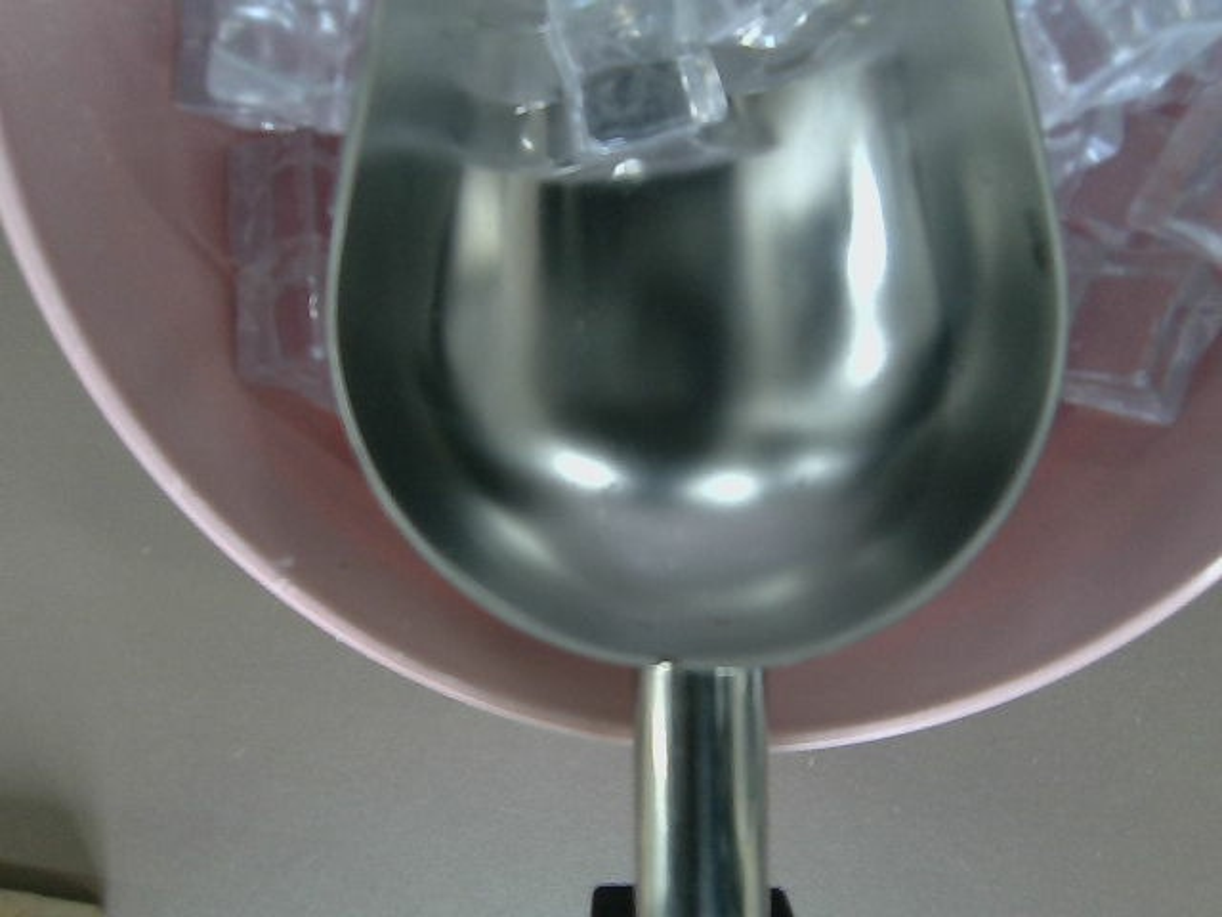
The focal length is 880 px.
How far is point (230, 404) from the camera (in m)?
0.14
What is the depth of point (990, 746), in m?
0.23
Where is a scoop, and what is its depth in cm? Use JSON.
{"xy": [695, 327], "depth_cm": 12.6}
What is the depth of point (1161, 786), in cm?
23.7
